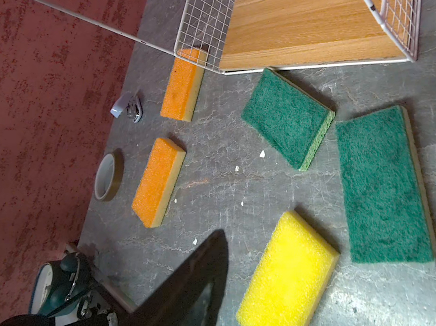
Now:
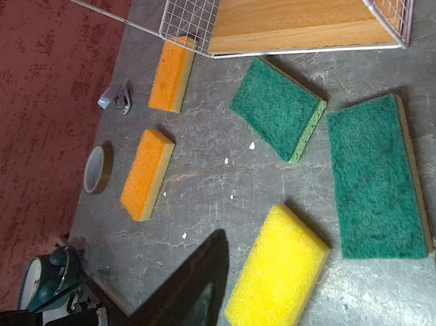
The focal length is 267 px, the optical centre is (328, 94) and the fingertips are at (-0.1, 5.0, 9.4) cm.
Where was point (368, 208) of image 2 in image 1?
[376, 214]
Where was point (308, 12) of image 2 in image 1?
[318, 29]
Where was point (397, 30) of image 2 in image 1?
[405, 45]
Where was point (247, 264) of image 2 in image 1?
[258, 269]
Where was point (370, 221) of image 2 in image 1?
[378, 227]
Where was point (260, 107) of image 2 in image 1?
[271, 117]
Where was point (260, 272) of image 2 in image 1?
[271, 276]
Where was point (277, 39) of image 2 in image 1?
[288, 56]
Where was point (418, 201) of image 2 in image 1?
[424, 207]
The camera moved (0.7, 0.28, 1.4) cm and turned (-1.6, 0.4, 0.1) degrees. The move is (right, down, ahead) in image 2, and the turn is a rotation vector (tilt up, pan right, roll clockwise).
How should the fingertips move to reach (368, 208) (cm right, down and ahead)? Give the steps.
Same point in image 1: (376, 214)
Lens distortion: small
With the camera's turn undone = (376, 214) rotated by (1.6, -0.4, -0.1) degrees = (374, 205)
Parallax in x = 374 - 368 = 6 px, too small to triangulate
Depth by eye ≈ 21.6 cm
Right of the camera ≈ 3.2 cm
Down from the camera ≈ 8.6 cm
From the fingertips = (right, down, depth) - fingertips = (3.2, 8.6, 21.6) - (-0.1, 5.0, 9.4) = (3.3, 3.6, 12.2) cm
Would the fingertips close on that exact spot? no
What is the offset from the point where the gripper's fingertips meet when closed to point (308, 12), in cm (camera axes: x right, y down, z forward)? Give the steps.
Same point in image 1: (318, 29)
Lens distortion: small
With the camera's turn undone = (318, 29) rotated by (1.6, -0.4, -0.1) degrees = (316, 21)
Parallax in y = 21 - 12 = 9 px, too small to triangulate
Depth by eye ≈ 30.2 cm
Right of the camera ≈ -2.3 cm
Down from the camera ≈ -8.8 cm
From the fingertips = (right, down, depth) - fingertips = (-2.3, -8.8, 30.2) - (-0.1, 5.0, 9.4) = (-2.2, -13.8, 20.8) cm
Would the fingertips close on that exact spot? no
